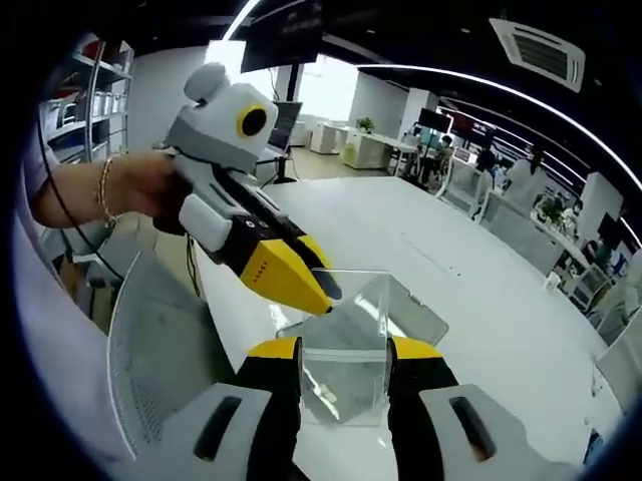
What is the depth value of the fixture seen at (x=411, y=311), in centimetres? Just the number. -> 34.1
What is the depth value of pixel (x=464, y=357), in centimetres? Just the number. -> 33.0
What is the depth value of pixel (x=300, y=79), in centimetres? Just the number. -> 365.0
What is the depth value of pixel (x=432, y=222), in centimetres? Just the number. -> 82.9
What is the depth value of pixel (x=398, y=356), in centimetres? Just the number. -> 8.4
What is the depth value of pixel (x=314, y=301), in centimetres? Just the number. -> 10.9
